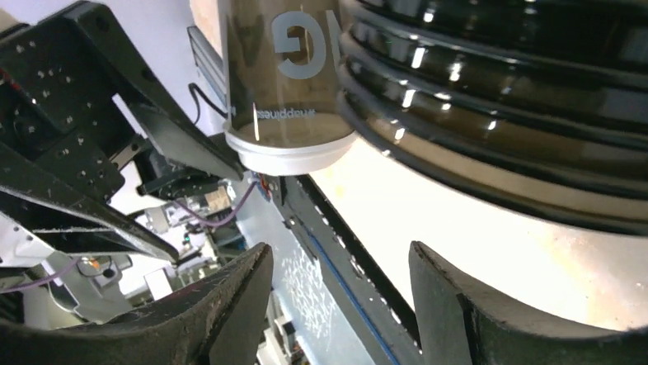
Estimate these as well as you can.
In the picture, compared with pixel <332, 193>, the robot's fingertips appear lower.
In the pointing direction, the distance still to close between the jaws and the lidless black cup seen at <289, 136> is 6.9 cm.
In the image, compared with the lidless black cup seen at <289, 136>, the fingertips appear lower.
